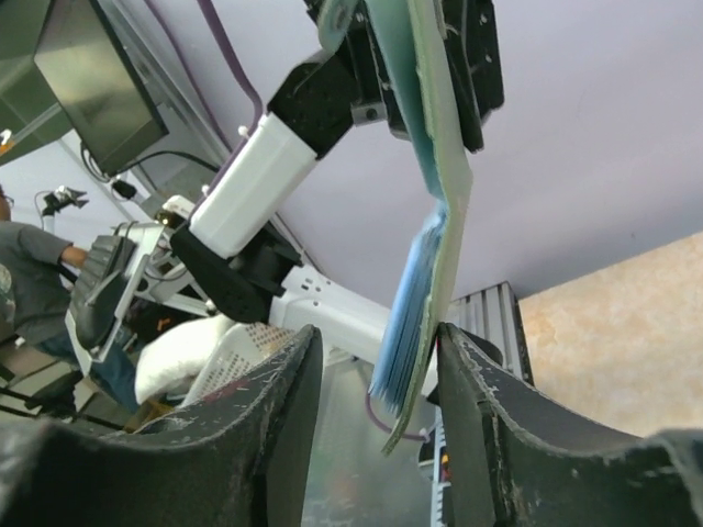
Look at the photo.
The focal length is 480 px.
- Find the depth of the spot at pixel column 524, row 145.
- Somewhere near 676 mm.
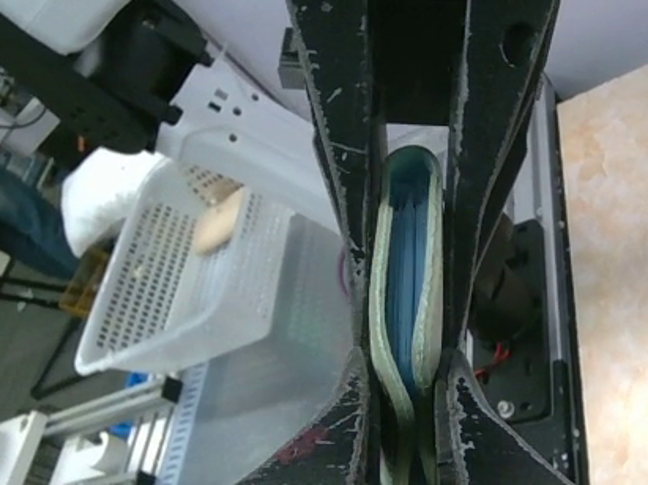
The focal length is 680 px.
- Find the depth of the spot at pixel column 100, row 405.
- Somewhere near 960 mm.
